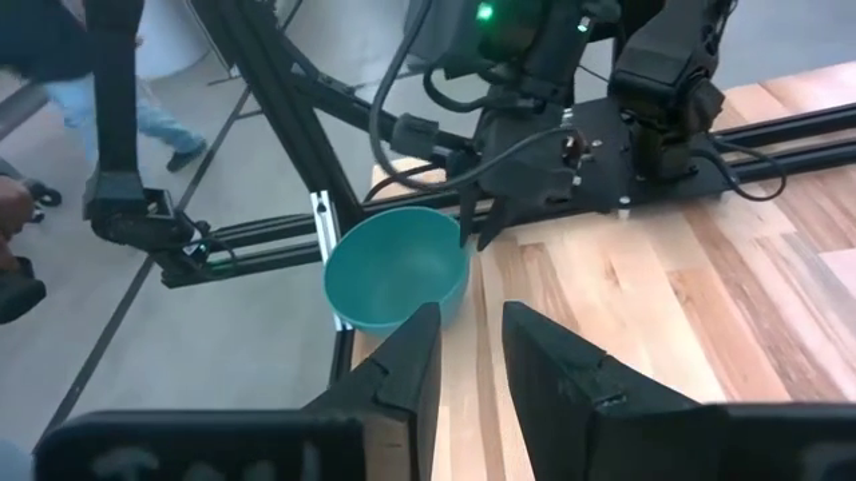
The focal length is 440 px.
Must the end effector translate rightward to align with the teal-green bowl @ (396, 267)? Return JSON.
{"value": false}
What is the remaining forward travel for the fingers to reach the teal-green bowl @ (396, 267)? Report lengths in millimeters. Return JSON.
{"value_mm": 327}
